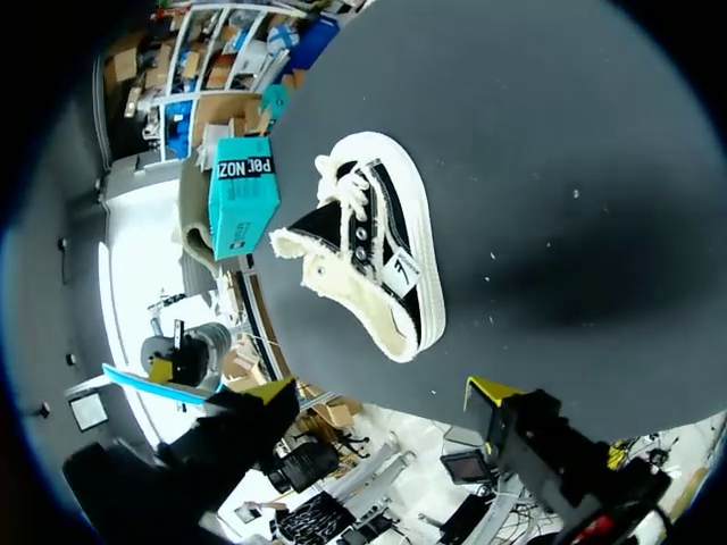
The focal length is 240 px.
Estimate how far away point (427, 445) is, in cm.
152.4
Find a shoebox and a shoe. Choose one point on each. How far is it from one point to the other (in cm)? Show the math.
Shoebox: at (241, 193), depth: about 43.5 cm
Shoe: at (370, 277), depth: about 19.5 cm
Offset across the image: about 36.3 cm
Depth offset = 43.5 - 19.5 = 24.0 cm
Total distance = sqrt(offset across the image^2 + depth offset^2) = sqrt(36.3^2 + 24.0^2) = 43.5 cm
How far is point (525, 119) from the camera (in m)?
0.134
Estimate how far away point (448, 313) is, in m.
0.248
